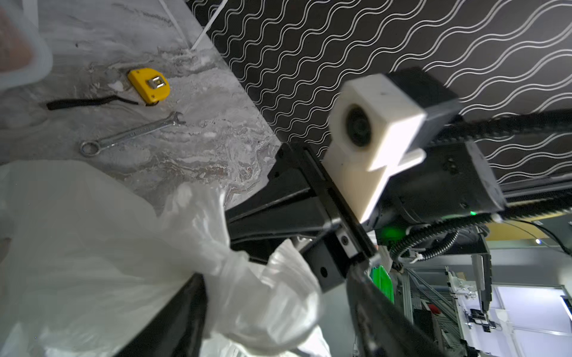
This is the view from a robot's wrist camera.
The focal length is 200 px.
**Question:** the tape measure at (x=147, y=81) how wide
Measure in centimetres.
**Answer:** 5.4cm

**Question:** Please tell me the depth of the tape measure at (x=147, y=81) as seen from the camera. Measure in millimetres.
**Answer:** 367mm

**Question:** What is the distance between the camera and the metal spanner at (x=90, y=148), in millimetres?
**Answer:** 299mm

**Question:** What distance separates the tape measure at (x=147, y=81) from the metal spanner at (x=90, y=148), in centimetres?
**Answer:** 14.5cm

